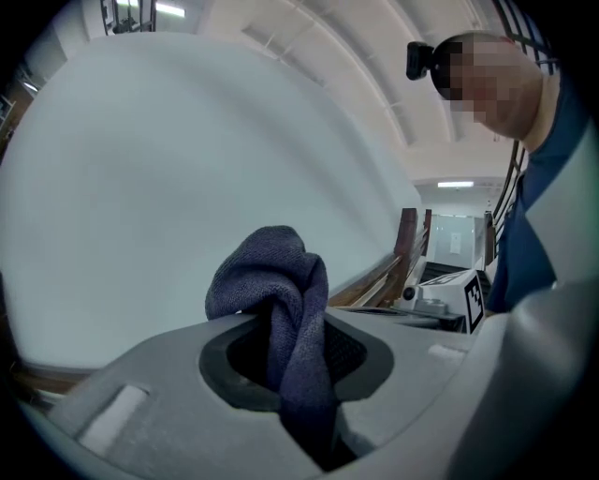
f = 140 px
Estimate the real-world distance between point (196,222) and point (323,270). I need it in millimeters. About 313 mm.
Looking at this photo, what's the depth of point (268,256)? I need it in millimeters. About 93 mm.
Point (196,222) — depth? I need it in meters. About 0.278 m.
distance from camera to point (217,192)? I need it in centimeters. About 30.1 cm.
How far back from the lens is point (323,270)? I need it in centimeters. About 10.1 cm.
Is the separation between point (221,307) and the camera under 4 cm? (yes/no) No.
